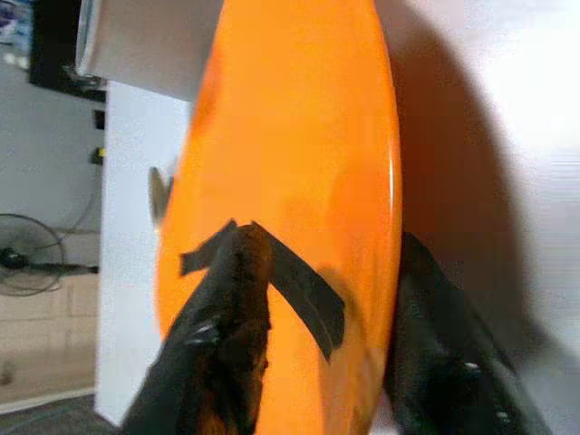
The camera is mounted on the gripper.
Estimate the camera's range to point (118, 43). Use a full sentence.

The distance from the camera to point (118, 43) is 221 mm.

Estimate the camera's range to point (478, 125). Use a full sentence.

The distance from the camera to point (478, 125) is 92 mm.

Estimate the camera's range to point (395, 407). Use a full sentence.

The distance from the camera to point (395, 407) is 67 mm.

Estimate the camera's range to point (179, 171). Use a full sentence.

The distance from the camera to point (179, 171) is 271 mm.

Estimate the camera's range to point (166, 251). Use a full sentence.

The distance from the camera to point (166, 251) is 274 mm.

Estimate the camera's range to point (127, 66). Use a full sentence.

The distance from the camera to point (127, 66) is 238 mm.

